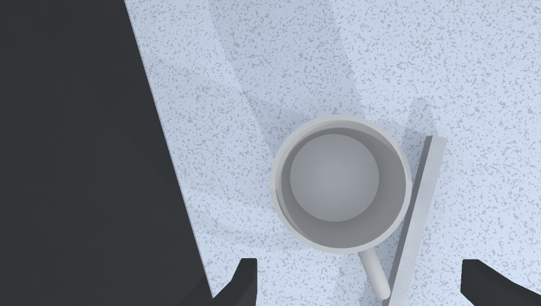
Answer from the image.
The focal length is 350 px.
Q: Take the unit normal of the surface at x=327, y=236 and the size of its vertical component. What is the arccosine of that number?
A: Approx. 86°.
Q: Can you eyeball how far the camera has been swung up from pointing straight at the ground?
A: Approx. 8°.
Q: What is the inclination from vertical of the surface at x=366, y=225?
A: Approx. 4°.
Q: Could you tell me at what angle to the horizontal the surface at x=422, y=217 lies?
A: Approx. 0°.
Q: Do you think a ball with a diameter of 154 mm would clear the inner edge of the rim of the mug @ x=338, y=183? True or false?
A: False.
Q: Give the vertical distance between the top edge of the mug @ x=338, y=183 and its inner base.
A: Approx. 61 mm.
